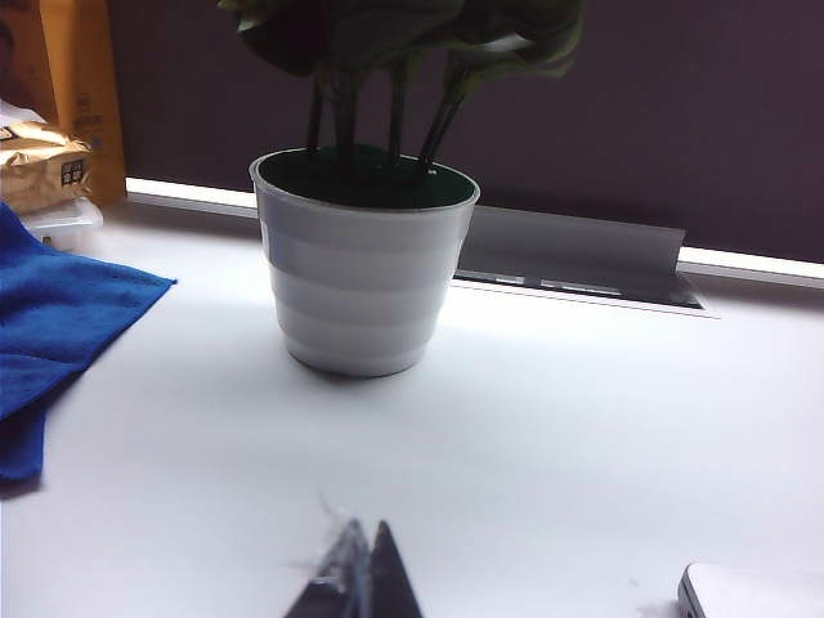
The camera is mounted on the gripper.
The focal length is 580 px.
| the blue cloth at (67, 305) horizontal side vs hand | Left. |
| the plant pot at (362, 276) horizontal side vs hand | Left. |
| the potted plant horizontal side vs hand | Left. |
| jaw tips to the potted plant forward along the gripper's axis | 10.3 in. |
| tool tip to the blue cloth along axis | 13.1 in. |
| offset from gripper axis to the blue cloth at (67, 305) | 10.6 in to the left; 5.4 in down. |
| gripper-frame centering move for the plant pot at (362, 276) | 1.2 in to the left; 3.1 in down. |
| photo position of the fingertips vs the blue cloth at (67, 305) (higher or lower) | Lower. |
